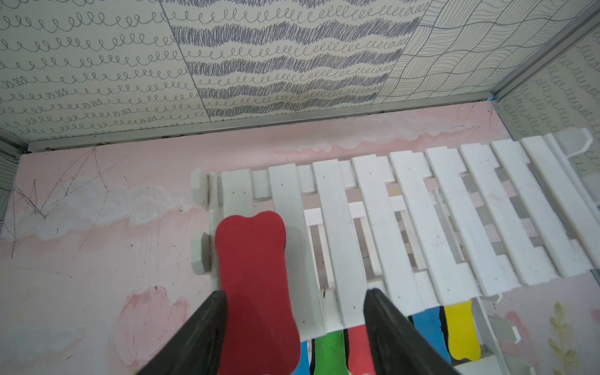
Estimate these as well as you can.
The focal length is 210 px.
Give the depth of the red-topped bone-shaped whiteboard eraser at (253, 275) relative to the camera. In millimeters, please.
The red-topped bone-shaped whiteboard eraser at (253, 275) sits about 103 millimeters away.
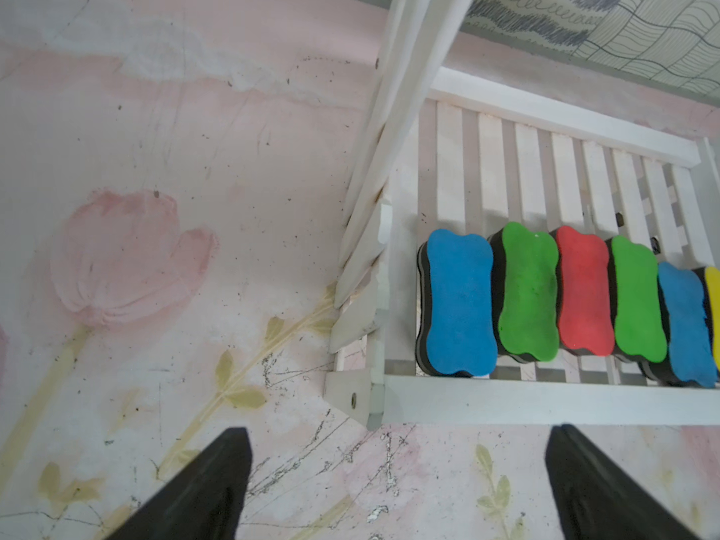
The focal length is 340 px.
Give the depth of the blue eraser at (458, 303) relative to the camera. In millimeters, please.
The blue eraser at (458, 303) sits about 168 millimeters away.
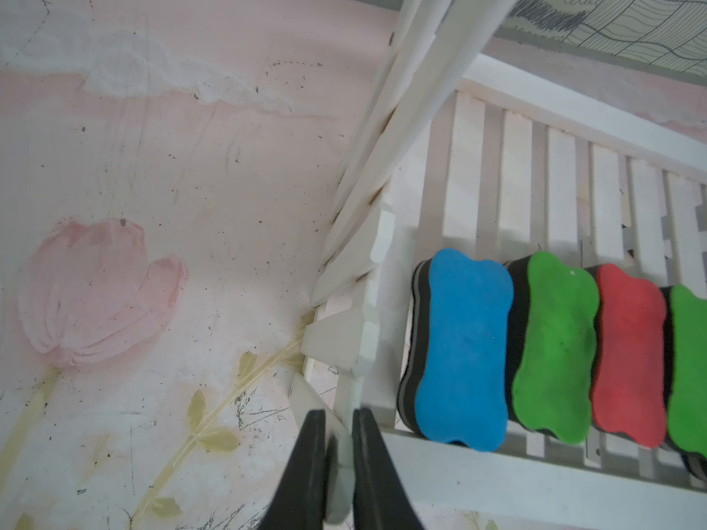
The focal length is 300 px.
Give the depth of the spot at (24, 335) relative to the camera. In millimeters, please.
The spot at (24, 335) sits about 200 millimeters away.
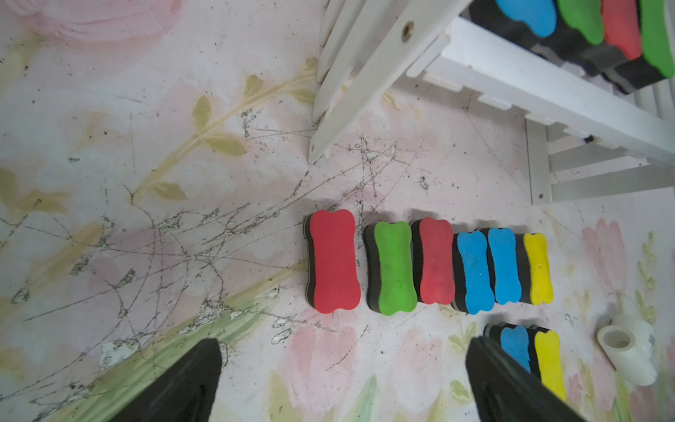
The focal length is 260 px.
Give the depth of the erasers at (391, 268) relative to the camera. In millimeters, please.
The erasers at (391, 268) sits about 216 millimeters away.
